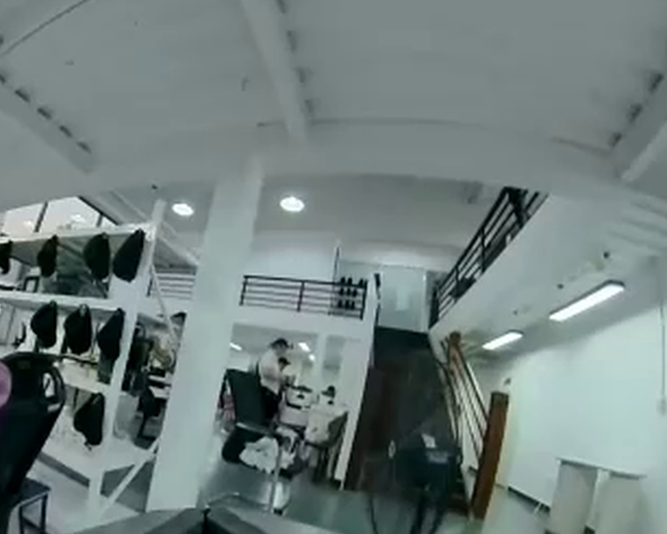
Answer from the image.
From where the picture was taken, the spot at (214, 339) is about 1.83 m away.
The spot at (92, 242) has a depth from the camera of 1.47 m.
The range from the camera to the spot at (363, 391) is 3.54 m.
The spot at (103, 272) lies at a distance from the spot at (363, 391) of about 2.92 m.
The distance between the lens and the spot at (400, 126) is 2.23 m.
